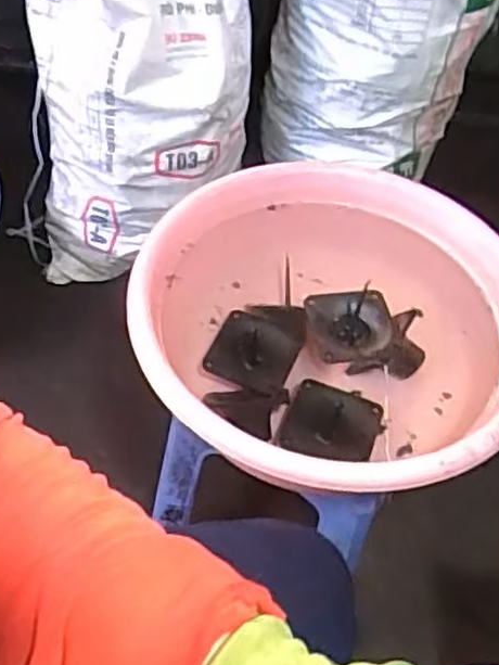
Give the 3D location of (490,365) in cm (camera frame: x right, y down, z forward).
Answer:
(27.1, 3.6, 83.5)

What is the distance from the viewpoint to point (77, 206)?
144.7 cm

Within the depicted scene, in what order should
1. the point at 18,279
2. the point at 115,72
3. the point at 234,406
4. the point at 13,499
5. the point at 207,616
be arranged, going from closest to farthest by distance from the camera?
the point at 207,616 < the point at 13,499 < the point at 234,406 < the point at 115,72 < the point at 18,279

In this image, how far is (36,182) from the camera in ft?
5.00

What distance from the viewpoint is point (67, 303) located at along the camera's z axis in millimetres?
1460

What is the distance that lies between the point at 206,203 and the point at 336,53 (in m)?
0.67

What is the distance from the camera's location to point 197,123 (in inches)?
51.72

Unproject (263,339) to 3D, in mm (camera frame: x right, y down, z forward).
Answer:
(15, 7, 822)

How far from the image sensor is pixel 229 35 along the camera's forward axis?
50.97 inches

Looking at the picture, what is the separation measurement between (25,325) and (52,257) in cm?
18.3

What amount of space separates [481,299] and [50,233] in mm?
954

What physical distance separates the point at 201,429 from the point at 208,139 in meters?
0.81

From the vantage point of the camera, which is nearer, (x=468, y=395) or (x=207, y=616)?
(x=207, y=616)

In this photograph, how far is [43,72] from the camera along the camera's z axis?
129.6 centimetres

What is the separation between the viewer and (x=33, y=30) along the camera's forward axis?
1.29 metres

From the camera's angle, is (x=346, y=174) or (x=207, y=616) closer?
(x=207, y=616)

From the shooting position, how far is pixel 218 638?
269 mm

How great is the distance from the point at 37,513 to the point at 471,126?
6.554 feet

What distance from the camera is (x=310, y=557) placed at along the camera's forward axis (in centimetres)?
57.0

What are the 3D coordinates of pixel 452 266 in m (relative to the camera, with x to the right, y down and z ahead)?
(0.240, -0.078, 0.875)

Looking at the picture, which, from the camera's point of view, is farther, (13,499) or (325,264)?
(325,264)

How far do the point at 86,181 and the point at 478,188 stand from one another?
1.24 metres

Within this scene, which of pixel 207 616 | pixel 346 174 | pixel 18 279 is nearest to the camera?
pixel 207 616
